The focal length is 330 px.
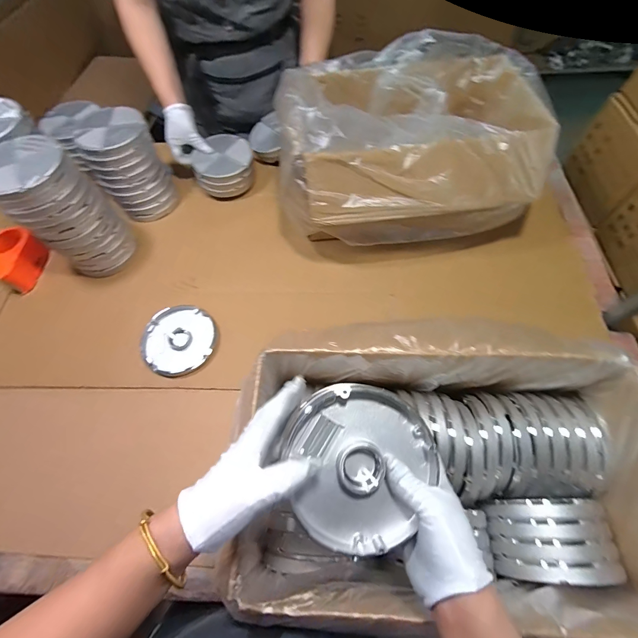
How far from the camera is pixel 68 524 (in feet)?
2.062

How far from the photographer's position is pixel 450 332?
418mm

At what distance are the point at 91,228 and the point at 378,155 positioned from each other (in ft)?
1.723

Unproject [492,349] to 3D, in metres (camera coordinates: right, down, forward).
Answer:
(0.207, 0.037, 0.397)

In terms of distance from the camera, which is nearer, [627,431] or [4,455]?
[627,431]

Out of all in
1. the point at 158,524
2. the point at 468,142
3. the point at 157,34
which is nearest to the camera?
the point at 158,524

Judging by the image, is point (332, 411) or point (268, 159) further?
point (268, 159)

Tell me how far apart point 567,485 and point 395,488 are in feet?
0.923

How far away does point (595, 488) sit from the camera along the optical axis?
41.8cm

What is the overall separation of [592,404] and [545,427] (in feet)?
0.222

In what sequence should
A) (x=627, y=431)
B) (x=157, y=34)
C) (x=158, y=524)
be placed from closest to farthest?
(x=158, y=524) < (x=627, y=431) < (x=157, y=34)

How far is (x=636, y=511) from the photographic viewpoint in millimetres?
371

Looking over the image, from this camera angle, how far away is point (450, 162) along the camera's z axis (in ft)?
1.788

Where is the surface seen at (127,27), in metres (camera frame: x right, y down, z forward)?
(-0.371, -0.564, 0.642)

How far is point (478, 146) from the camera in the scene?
0.537m

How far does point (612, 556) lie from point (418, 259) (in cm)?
52.3

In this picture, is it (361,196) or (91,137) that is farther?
(91,137)

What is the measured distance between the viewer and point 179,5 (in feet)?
2.146

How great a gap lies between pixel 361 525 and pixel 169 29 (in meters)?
0.983

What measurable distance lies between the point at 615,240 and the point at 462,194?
0.480 meters

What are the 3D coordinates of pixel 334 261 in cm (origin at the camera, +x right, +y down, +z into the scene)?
(3.2, -12.3, 71.0)

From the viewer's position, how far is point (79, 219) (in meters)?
0.582

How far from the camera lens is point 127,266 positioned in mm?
696
